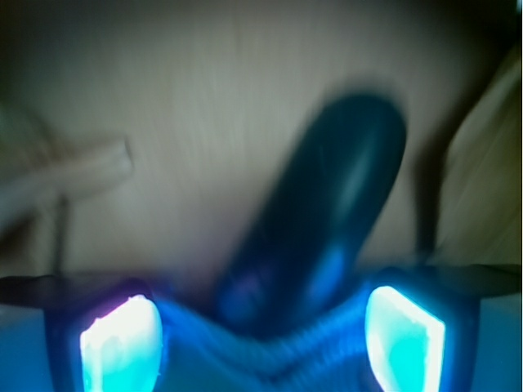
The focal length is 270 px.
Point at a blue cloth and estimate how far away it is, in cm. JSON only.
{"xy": [320, 357], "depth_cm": 7.8}
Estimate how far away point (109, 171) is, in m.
0.073
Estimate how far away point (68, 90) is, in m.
0.073
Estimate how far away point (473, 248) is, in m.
0.077
